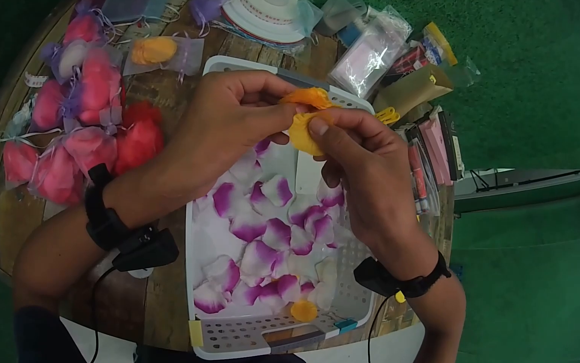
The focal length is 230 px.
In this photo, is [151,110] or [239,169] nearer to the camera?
[151,110]

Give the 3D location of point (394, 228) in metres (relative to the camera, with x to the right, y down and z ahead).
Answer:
(0.085, 0.038, 0.173)

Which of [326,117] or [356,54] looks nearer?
[326,117]

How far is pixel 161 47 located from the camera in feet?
0.82

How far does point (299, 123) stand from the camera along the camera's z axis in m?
0.19

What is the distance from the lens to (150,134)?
8.94 inches

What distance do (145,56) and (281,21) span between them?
0.26 metres

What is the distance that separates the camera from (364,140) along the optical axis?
213 mm

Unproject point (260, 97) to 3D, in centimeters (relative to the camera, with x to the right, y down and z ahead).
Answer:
(-2.7, -7.9, 20.7)

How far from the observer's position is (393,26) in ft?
1.29

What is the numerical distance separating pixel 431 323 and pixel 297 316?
0.636 ft

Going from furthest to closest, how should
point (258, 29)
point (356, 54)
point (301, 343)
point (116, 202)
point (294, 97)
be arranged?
point (356, 54), point (258, 29), point (301, 343), point (294, 97), point (116, 202)

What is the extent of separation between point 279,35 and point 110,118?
322 millimetres

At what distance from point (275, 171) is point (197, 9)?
0.981ft

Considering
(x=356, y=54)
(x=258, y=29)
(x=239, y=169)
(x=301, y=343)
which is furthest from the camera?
(x=356, y=54)

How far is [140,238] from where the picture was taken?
17.7cm

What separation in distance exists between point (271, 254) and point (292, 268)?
45 mm

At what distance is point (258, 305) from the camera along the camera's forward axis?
296 mm

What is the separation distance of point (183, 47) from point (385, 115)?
1.021 ft

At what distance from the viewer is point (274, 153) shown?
336 mm

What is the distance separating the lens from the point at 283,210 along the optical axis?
0.33 m

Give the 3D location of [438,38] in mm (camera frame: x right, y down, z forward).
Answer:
(360, -337, 394)
